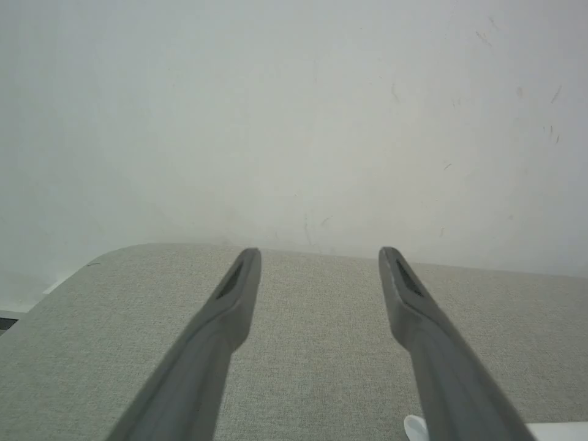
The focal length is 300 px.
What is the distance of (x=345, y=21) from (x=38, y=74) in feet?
1.614

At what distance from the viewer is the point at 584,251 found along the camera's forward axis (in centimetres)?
54.2

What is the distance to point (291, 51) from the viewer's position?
0.445m

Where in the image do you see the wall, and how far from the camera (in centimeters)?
(320, 180), 53.7 centimeters

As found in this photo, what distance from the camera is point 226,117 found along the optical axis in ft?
1.655

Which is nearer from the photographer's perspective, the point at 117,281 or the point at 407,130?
the point at 117,281

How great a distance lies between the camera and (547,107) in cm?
43.1

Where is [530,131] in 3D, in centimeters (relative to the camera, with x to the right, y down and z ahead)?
(39.6, -14.9, 45.2)

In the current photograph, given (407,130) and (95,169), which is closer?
(407,130)

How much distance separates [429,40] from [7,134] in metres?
0.727

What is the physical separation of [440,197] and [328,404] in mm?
427

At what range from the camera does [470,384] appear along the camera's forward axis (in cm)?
5.4

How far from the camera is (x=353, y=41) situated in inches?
16.84

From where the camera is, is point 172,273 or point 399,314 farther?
point 172,273

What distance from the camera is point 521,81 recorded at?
16.52 inches

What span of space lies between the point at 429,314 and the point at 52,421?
0.280 metres

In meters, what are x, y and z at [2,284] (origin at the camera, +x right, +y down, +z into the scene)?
(-0.670, 0.147, 0.744)

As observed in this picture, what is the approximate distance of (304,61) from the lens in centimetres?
44.9
